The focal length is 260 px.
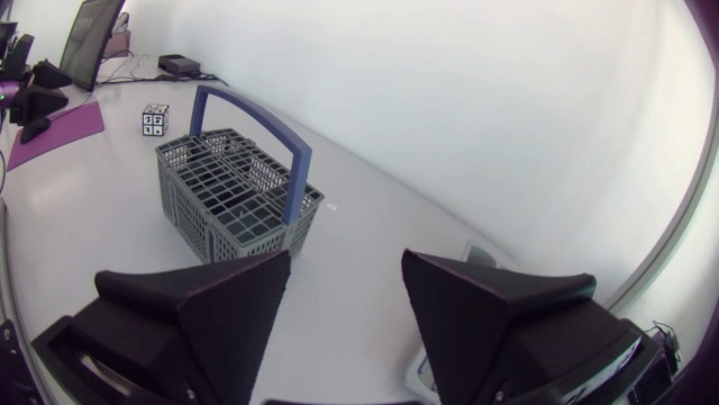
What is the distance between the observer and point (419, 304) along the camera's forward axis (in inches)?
3.72

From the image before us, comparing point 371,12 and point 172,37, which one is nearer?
point 371,12

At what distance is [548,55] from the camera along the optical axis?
0.430 meters

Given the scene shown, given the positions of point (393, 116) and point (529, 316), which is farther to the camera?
point (393, 116)

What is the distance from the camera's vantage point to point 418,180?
724mm

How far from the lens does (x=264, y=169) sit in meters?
0.349

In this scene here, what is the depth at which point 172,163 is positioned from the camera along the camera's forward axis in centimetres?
27.9

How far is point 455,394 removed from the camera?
6.0cm

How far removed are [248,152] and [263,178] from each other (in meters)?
0.064

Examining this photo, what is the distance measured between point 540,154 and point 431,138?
31.4cm

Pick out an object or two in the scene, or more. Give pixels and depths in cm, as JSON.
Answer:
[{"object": "basket", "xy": [235, 197], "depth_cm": 28.0}]

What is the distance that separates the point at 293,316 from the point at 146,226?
27.1 cm

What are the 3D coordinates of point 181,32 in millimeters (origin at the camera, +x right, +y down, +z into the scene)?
(-897, -843, 951)

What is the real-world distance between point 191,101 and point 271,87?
0.951ft

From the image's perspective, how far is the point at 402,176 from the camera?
742mm

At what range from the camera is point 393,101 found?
0.672m

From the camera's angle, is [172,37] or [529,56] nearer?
[529,56]

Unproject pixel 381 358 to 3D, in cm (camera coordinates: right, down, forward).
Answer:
(4.4, 23.2, 29.5)
